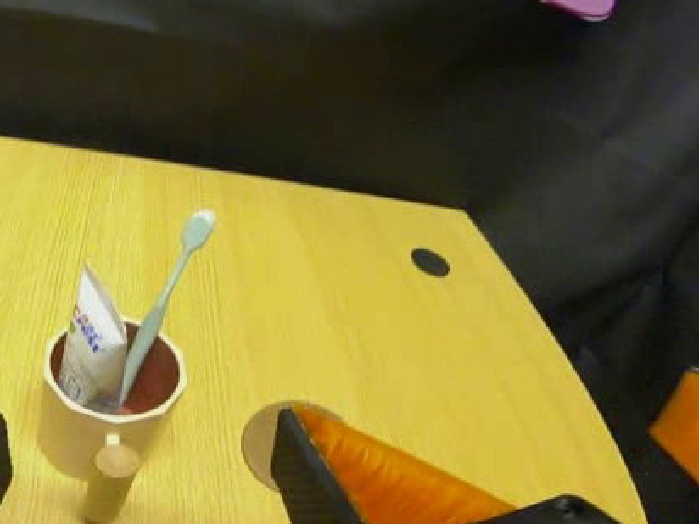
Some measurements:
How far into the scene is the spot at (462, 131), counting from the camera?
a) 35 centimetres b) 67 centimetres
b
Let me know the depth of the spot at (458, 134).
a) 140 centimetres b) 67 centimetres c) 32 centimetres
b
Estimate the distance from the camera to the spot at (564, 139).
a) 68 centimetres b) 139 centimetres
a
